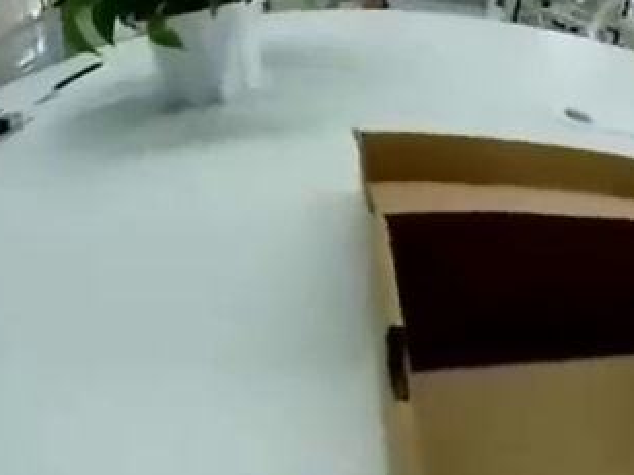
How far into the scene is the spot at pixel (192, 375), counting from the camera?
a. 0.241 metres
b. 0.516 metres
a
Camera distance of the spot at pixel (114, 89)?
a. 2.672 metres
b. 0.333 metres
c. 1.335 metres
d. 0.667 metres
d
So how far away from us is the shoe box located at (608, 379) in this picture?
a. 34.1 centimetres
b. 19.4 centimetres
b
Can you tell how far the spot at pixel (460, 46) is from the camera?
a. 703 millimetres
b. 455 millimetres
a
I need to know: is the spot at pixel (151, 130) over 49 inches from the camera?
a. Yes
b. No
b
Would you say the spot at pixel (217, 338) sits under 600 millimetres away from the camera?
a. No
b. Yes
b
